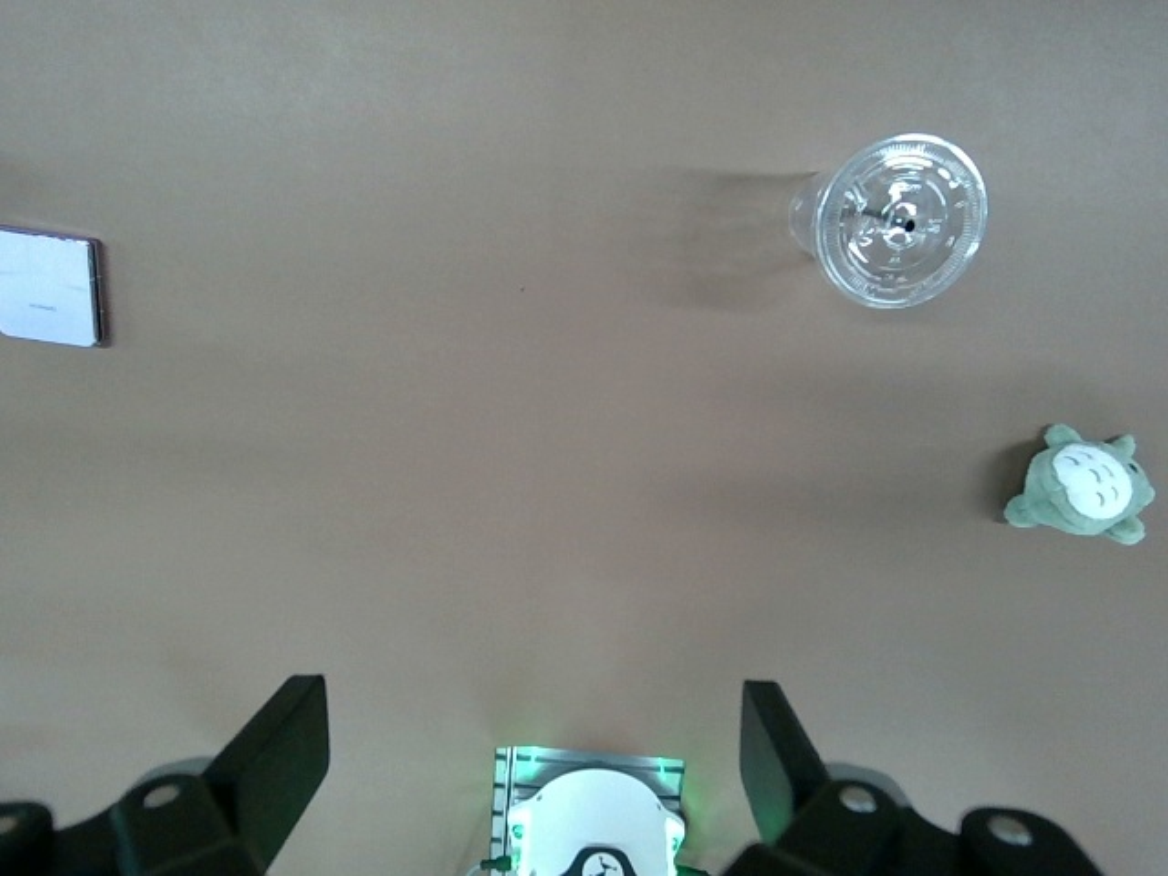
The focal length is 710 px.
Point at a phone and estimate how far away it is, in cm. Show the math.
Position in the image: (50, 287)
Edge pixels: (53, 232), (53, 344)
Size in the image = 344 - 232 = 112 px
Physical size ≈ 8.8 cm
Depth = focal length * physical size / size in the image = 710 * 8.8 / 112 = 55.8 cm
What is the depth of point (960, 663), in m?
0.69
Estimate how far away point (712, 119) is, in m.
0.52
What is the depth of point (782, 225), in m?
0.55
